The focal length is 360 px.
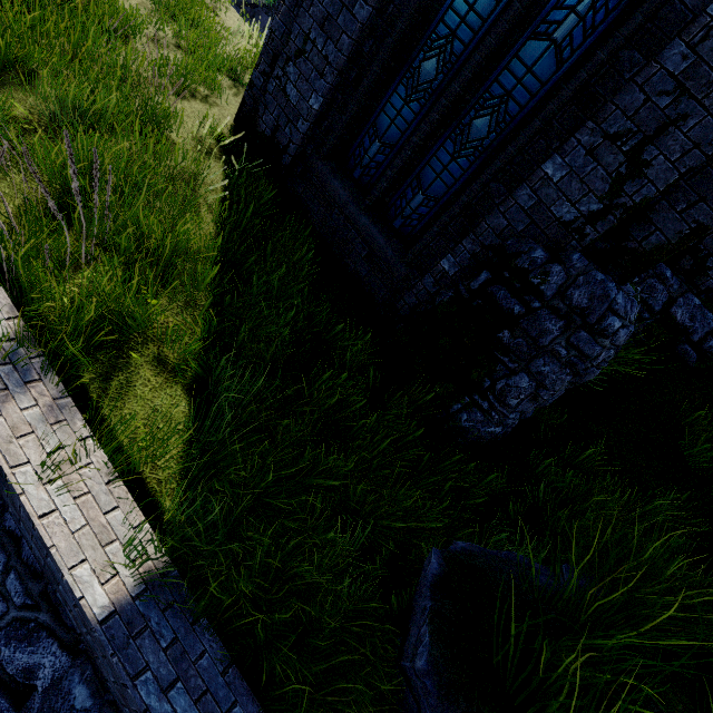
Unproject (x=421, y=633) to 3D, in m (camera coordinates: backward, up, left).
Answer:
(-2.25, -1.75, -0.41)

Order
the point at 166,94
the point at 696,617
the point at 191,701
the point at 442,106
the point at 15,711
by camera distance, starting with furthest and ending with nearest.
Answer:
the point at 166,94 → the point at 442,106 → the point at 696,617 → the point at 15,711 → the point at 191,701

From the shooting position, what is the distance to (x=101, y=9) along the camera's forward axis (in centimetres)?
527

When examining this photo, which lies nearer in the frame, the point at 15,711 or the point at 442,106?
the point at 15,711

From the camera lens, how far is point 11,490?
237cm

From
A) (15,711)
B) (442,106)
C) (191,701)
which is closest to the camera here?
(191,701)

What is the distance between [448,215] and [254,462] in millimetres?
3747

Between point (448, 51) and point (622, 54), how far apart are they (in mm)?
1837

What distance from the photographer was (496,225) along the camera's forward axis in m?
4.23

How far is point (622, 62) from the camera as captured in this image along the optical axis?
3400mm

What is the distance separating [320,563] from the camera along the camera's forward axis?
2912 mm

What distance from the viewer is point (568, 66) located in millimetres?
3703

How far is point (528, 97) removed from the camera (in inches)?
156

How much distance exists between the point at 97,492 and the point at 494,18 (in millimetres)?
5912

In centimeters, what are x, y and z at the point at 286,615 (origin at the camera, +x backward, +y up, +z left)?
(-250, -181, 49)

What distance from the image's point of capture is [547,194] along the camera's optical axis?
386 cm

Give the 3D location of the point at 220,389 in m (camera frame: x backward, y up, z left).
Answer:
(-3.29, -0.30, 1.26)

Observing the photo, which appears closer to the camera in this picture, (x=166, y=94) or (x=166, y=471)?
(x=166, y=471)

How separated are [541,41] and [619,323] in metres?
3.08

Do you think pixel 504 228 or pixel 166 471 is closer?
pixel 166 471

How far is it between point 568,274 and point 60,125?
19.2ft

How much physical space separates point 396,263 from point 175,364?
3293 mm

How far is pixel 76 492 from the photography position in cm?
242
